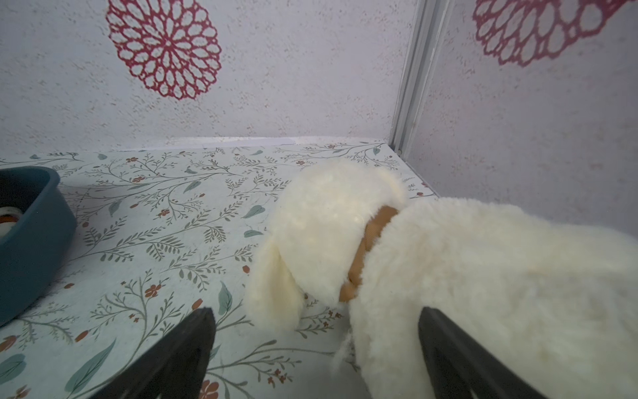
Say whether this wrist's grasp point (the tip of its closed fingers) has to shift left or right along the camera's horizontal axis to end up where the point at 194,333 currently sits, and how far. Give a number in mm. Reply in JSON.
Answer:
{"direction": "left", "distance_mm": 45}

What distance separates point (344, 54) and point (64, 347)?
521 millimetres

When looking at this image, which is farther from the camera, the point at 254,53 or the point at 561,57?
the point at 254,53

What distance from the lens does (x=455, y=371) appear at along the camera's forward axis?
7.8 cm

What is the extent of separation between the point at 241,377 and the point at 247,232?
0.142 metres

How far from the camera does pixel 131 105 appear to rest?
16.64 inches

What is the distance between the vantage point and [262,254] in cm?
17.3

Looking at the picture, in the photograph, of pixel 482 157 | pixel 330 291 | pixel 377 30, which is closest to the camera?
pixel 330 291

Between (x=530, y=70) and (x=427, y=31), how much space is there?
0.211 meters

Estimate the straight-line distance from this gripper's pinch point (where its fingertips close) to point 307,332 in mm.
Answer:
110

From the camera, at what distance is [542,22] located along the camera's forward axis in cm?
25.7

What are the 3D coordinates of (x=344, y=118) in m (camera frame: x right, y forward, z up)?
(0.063, 0.507, 0.163)

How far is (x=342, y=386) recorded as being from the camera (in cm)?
16.1

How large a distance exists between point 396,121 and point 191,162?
0.442 metres

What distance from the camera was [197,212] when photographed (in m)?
0.300

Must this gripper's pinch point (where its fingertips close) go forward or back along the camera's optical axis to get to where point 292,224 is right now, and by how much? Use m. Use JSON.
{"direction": "forward", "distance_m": 0.069}

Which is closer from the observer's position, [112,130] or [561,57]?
[561,57]

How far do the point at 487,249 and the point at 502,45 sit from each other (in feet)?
1.116

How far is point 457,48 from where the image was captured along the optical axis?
374mm

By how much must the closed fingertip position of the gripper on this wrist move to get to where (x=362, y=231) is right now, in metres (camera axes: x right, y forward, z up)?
(0.029, 0.048, 0.029)

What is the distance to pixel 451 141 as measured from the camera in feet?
1.313

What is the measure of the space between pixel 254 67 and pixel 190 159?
20.1 cm

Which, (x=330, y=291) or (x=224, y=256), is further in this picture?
(x=224, y=256)

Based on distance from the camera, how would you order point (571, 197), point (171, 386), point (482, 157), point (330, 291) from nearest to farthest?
point (171, 386), point (330, 291), point (571, 197), point (482, 157)

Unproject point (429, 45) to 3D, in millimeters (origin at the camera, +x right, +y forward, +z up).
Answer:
(216, 423, 265)

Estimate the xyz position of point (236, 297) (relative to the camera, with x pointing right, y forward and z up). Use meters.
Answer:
(-0.076, 0.211, -0.090)

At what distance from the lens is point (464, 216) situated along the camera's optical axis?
122mm
